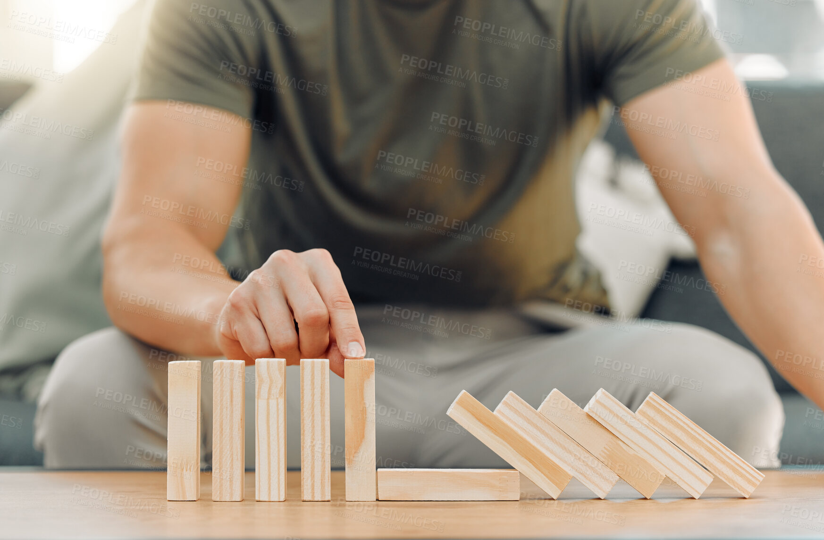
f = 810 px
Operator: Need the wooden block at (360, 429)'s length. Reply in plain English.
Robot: The span of the wooden block at (360, 429) along its longest direction is 7.2 centimeters.
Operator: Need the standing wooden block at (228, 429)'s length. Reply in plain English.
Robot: The span of the standing wooden block at (228, 429) along its longest direction is 7.2 centimeters.
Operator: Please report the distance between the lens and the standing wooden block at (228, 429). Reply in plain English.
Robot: In this image, the depth of the standing wooden block at (228, 429) is roughly 41.6 centimeters.
